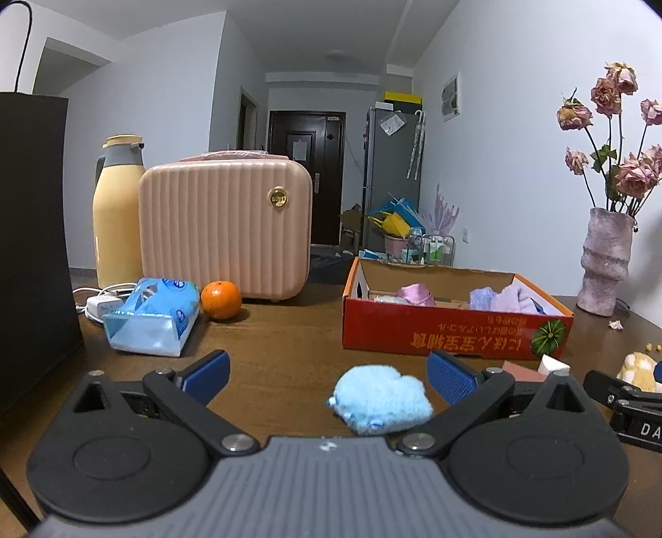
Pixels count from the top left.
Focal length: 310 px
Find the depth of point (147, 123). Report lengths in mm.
Maybe 2313 millimeters.
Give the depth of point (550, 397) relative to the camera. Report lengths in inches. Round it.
I'd estimate 3 inches.
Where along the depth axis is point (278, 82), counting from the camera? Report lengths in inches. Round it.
About 160 inches.
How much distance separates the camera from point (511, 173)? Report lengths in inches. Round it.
That's 51 inches.
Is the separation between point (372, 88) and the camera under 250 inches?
Yes
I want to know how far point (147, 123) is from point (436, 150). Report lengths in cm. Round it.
Best guess: 270 centimeters.
